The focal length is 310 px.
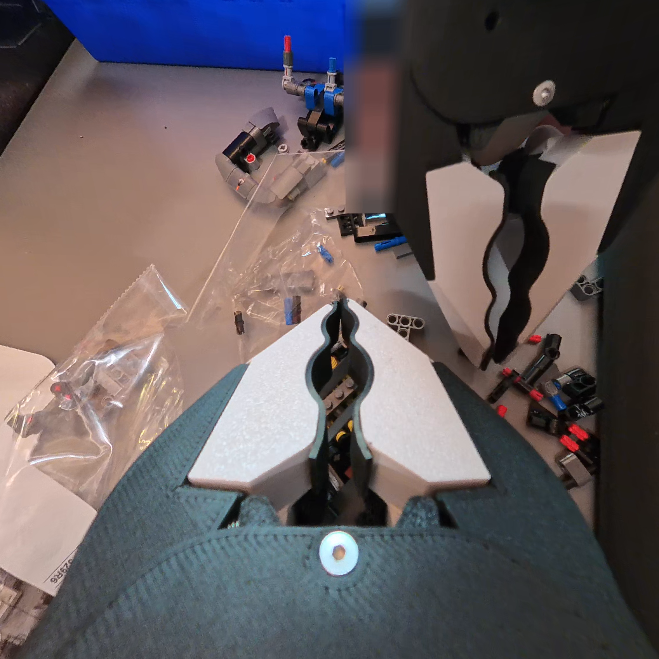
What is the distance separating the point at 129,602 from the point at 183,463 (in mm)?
25

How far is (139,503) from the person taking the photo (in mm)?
61

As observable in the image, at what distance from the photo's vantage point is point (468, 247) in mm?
115

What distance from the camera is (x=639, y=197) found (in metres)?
0.101

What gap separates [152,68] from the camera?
0.318 meters

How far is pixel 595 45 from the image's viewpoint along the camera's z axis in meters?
0.079

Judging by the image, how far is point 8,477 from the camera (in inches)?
6.34

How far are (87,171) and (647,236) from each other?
414 mm

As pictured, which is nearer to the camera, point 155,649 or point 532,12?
point 155,649

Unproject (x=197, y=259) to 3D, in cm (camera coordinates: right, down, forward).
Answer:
(-9.8, -5.2, 23.9)

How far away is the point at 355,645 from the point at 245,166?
28.6 centimetres

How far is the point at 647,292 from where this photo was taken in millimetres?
158

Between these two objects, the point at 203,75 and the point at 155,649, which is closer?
the point at 155,649

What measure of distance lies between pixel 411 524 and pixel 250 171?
0.892ft

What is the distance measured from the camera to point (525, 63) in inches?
3.25

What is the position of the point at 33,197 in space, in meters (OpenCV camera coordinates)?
(-0.256, -0.114, 0.286)

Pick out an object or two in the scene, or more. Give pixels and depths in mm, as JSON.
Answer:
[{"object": "blue bin", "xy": [171, 12], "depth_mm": 263}]

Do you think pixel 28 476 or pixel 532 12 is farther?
pixel 28 476
